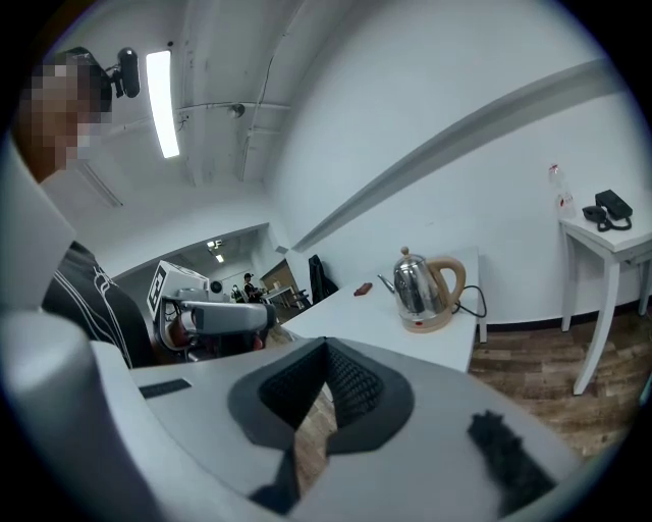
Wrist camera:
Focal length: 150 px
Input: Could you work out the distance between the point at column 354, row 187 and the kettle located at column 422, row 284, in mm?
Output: 1135 millimetres.
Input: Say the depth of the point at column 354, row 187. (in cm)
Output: 125.3 centimetres.
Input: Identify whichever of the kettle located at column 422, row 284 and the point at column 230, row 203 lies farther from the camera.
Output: The point at column 230, row 203.
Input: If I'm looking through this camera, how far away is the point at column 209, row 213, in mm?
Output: 2144 millimetres.
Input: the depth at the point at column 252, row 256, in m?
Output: 5.492 metres.
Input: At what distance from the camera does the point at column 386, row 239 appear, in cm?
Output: 136.3 centimetres.
